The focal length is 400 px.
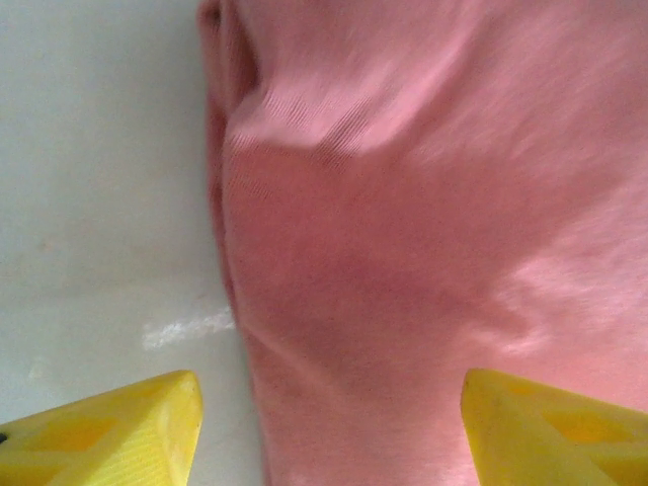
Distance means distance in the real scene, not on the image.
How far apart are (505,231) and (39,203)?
12.1 centimetres

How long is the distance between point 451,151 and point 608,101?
4.2cm

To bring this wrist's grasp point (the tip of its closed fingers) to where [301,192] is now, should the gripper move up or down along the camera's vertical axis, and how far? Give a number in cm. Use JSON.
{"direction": "up", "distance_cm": 4.7}

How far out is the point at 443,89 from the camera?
9.4cm

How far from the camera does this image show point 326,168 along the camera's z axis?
0.098 meters

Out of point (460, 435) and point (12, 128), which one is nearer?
point (12, 128)

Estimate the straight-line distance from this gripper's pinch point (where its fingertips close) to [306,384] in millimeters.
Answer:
33

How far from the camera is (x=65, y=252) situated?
0.100 meters

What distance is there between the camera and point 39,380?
0.362ft

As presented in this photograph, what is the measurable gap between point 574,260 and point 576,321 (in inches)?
1.07

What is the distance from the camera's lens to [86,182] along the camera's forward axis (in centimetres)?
9.6

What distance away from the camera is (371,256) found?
0.112 m

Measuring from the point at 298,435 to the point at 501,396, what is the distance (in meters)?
0.081

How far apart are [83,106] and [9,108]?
0.047 ft

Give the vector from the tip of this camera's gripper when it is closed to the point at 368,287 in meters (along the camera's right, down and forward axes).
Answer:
(0.011, -0.022, 0.022)

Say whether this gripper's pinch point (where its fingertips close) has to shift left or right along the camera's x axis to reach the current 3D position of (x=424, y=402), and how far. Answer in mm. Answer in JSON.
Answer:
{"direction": "right", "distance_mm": 31}

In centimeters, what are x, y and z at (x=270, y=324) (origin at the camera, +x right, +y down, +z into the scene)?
(-1.5, 2.3, 11.4)

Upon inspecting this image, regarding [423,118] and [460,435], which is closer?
[423,118]

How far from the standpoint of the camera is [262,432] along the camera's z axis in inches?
5.38

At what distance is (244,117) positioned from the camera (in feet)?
0.282

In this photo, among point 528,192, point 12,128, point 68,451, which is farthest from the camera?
point 528,192

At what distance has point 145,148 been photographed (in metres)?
0.098

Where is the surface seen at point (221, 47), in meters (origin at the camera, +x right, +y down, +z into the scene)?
(-0.023, -0.043, 0.086)

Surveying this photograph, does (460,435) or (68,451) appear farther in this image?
(460,435)

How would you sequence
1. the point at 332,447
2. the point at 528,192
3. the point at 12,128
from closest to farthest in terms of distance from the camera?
the point at 12,128 < the point at 528,192 < the point at 332,447

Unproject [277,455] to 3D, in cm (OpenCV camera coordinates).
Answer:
(-1.6, 7.5, 14.0)

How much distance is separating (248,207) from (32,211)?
5.1 cm
